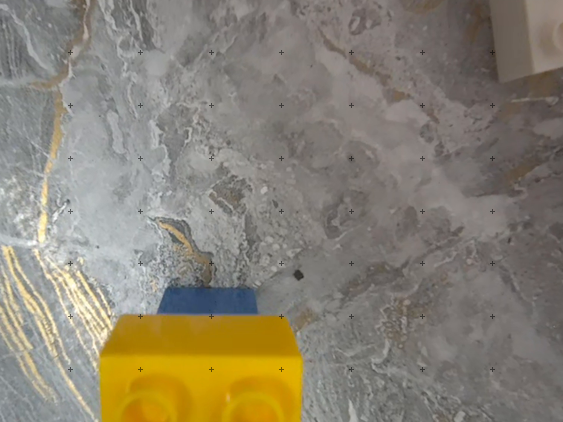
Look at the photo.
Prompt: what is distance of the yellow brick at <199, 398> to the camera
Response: 74mm

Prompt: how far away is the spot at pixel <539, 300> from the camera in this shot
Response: 190mm

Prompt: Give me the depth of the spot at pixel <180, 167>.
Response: 170mm

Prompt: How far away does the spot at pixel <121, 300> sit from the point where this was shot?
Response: 171mm

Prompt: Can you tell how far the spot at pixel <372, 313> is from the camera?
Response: 183mm

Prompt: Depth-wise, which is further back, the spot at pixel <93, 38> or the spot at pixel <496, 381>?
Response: The spot at pixel <496, 381>

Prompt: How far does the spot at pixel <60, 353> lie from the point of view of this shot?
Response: 171mm

